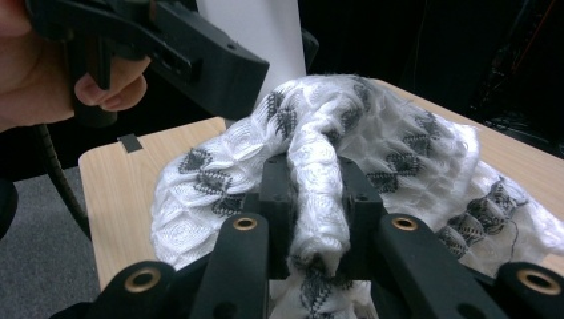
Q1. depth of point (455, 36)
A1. 1.495 m.

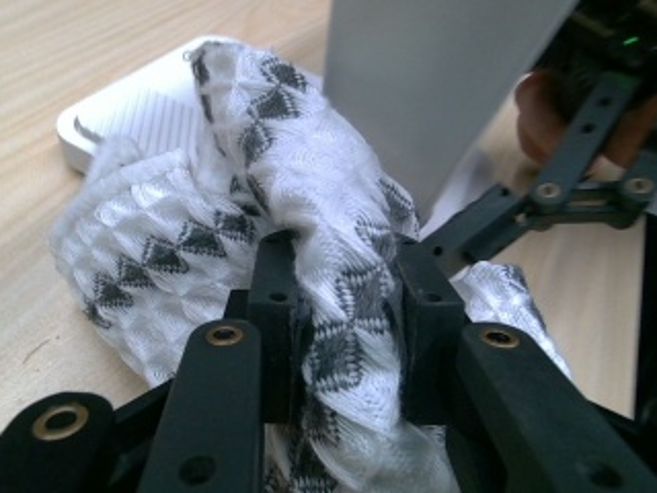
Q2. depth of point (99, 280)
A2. 0.114 m.

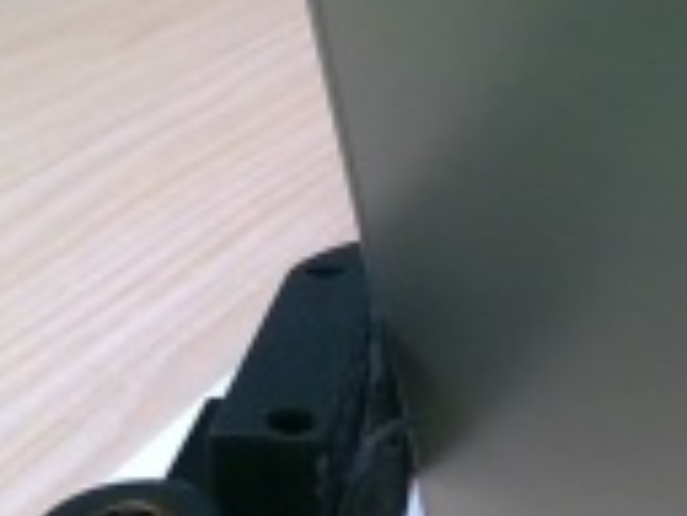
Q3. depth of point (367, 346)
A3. 0.092 m.

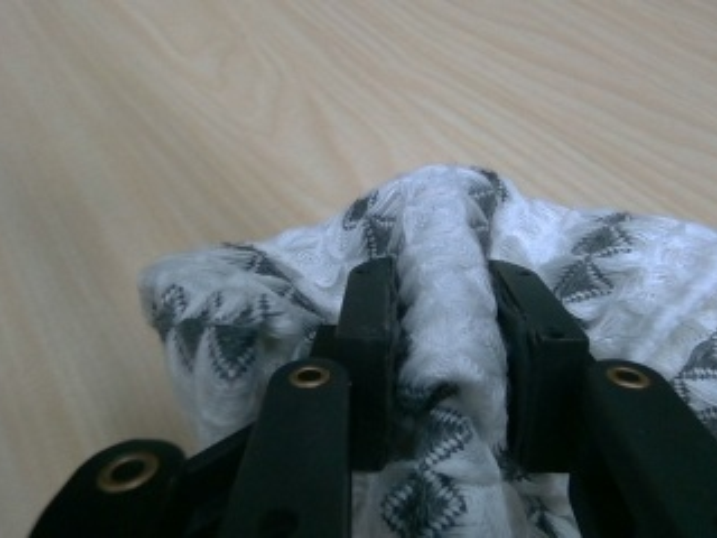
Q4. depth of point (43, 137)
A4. 0.202 m.

